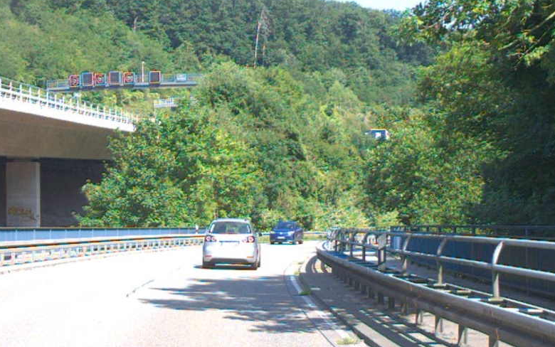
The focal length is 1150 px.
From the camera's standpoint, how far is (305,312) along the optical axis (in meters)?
19.7

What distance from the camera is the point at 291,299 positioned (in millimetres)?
23083

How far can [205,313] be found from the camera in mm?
18752

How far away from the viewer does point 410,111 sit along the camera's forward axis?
57.2 metres

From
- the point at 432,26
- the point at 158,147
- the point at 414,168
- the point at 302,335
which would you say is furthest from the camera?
the point at 158,147

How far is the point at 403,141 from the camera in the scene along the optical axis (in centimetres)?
4806

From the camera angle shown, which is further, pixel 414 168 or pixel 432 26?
pixel 414 168

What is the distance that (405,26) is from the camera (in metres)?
12.7

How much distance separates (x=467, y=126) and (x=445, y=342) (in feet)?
66.4

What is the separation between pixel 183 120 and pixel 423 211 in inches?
1263

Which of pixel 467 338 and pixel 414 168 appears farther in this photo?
pixel 414 168

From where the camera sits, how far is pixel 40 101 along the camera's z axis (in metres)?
75.2

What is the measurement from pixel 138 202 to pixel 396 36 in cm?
5467

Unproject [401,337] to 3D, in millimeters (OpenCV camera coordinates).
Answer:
(1575, 1995, 14775)

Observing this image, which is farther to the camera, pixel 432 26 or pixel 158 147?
pixel 158 147

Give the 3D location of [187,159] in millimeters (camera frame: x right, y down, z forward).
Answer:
(-5876, -850, 74582)

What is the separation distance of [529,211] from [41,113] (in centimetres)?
5334

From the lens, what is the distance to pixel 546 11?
50.8 ft

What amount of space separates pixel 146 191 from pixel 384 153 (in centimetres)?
2330

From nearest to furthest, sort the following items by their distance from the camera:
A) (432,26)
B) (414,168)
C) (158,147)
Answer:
(432,26), (414,168), (158,147)

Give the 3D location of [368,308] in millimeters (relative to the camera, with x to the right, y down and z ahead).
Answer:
(1533, 2187, 19601)

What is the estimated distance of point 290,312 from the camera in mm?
19668

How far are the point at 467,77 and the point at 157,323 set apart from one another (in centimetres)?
1747
